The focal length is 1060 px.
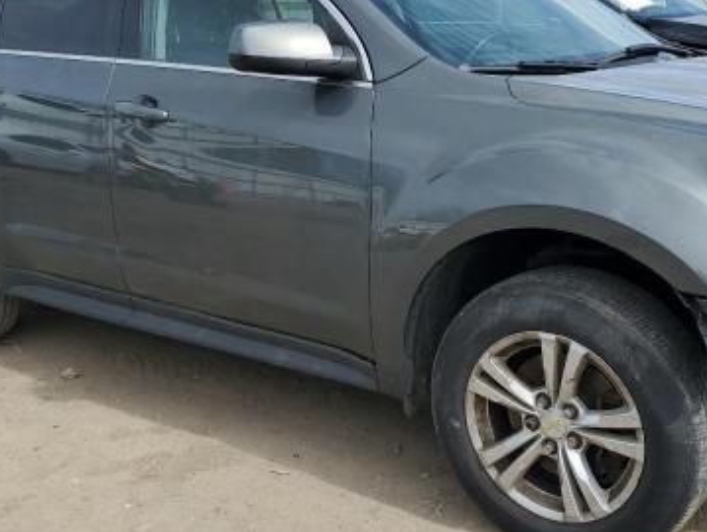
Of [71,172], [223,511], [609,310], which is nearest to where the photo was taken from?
[609,310]

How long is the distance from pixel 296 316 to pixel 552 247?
0.90 metres

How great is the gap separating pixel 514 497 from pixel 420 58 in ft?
4.34

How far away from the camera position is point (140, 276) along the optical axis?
3.95 metres

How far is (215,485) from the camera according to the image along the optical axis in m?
3.56

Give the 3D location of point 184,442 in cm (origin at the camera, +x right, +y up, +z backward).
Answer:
(-61, -64, -390)

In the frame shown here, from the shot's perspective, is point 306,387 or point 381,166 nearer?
point 381,166

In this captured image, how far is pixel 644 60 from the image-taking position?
3619 millimetres

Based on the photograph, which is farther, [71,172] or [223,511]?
[71,172]

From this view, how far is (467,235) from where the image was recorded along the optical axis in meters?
2.97

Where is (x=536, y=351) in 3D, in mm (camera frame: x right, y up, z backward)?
(515, -241, -2969)

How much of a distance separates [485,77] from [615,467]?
118cm

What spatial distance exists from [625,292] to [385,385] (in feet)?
2.88

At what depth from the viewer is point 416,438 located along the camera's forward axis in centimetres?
387

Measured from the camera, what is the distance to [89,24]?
411cm

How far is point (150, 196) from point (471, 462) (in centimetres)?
150

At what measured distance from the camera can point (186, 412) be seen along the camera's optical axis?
4.17 meters

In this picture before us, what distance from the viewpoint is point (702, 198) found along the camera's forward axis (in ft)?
8.53

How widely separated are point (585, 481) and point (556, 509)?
0.14 metres

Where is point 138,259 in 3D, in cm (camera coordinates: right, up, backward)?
(-78, 2, -392)

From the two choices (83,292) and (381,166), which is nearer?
(381,166)

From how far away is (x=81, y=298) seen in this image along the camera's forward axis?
4.30 meters

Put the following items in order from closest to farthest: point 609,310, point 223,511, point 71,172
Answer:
1. point 609,310
2. point 223,511
3. point 71,172
